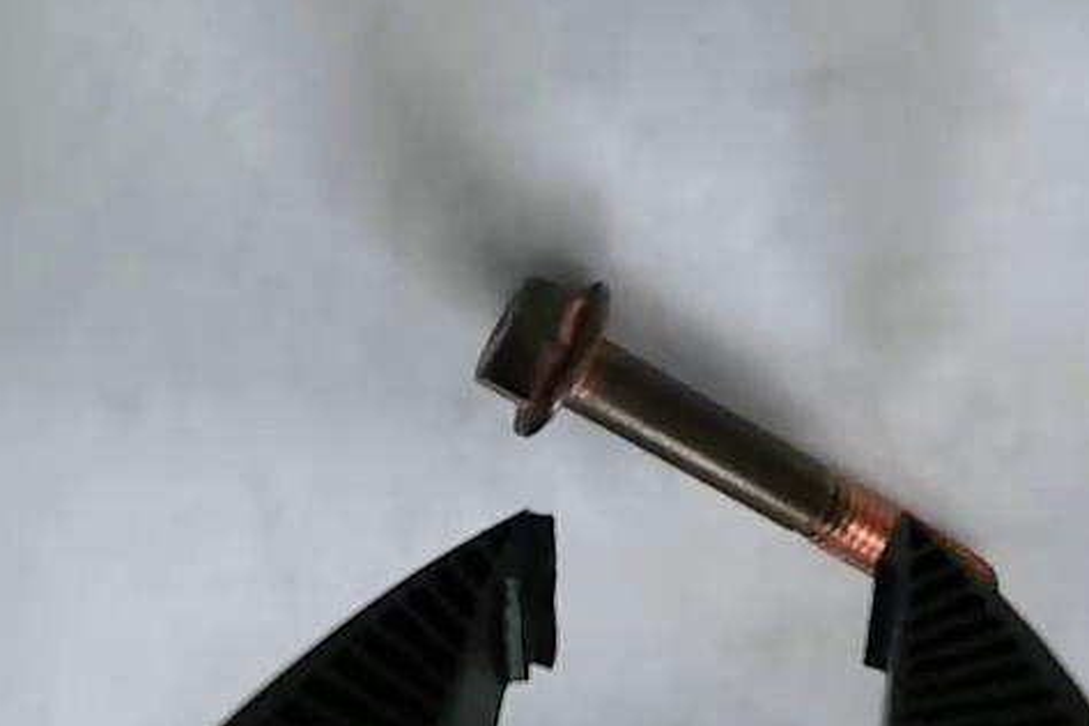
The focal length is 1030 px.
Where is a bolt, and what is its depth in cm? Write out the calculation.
Pixel: (676, 426)
Edges: (492, 331), (835, 469)
Apparent size = sqrt((835 - 492)^2 + (469 - 331)^2) = 370 px
Actual size ≈ 5.0 cm
Distance from the camera = focal length * actual size / apparent size = 1030 * 5.0 / 370 = 13.9 cm
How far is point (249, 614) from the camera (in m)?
0.174
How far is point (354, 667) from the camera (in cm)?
10.4
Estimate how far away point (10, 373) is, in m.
0.156
